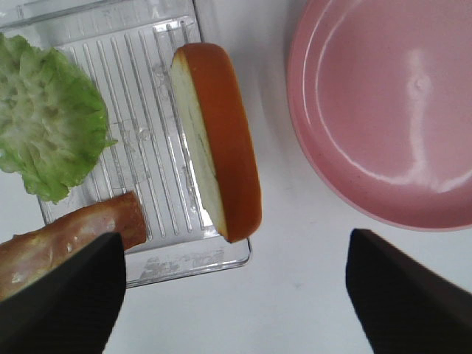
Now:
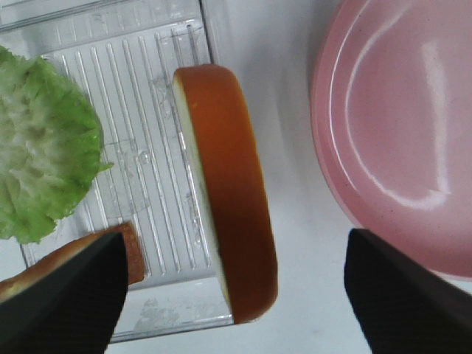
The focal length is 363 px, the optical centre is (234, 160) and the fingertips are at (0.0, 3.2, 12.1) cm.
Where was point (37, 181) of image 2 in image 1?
[53, 153]
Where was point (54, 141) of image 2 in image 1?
[66, 121]
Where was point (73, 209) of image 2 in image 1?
[82, 179]
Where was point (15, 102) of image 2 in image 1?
[33, 85]
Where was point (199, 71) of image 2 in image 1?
[198, 46]
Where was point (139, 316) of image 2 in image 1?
[143, 268]
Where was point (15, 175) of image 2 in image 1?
[35, 145]
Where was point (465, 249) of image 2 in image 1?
[424, 207]
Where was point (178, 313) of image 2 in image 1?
[178, 265]
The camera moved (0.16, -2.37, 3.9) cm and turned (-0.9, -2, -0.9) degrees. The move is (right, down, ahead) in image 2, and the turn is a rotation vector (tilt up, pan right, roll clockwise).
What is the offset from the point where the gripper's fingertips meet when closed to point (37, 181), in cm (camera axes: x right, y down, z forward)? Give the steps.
In image 1: (53, 153)
Lens distortion: small
Corrected for the turn = (53, 153) rotated by (0.9, 2, 0.9) degrees = (69, 145)
Parallax in y = 145 - 181 = -36 px
Pixels from centre = 145 - 160 = -15 px
Depth = (focal length * move down - pixels from centre * move ahead) / parallax = (363 * (-2.37) - (-15) * 3.9) / (-36) = (-860.31 - (-58.5)) / (-36) = -801.81 / (-36) = 22.3 cm
Right of the camera ≈ -11.9 cm
Down from the camera ≈ 1.3 cm
From the fingertips = (right, down, depth) - fingertips = (-11.9, 1.3, 22.3) - (0.0, 3.2, 12.1) = (-11.9, -1.9, 10.2) cm
Would the fingertips close on that exact spot? no
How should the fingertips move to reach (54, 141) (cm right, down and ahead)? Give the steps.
In image 1: (66, 121)
Lens distortion: small
Corrected for the turn = (66, 121) rotated by (0.9, 2, 0.9) degrees = (82, 113)
Parallax in x = 82 - 54 = 28 px
Pixels from centre = 82 - 234 = -152 px
Depth = (focal length * move right - pixels from centre * move ahead) / parallax = (363 * 0.16 - (-152) * 3.9) / 28 = (58.08 - (-592.8)) / 28 = 650.88 / 28 = 23.2 cm
Right of the camera = (x - centre x) * depth / focal length = (54 - 234) * 23.2 / 363 = -11.5 cm
Down from the camera = (y - centre y) * depth / focal length = (141 - 160) * 23.2 / 363 = -1.2 cm
From the fingertips = (right, down, depth) - fingertips = (-11.5, -1.2, 23.2) - (0.0, 3.2, 12.1) = (-11.5, -4.4, 11.1) cm
Would the fingertips close on that exact spot? no
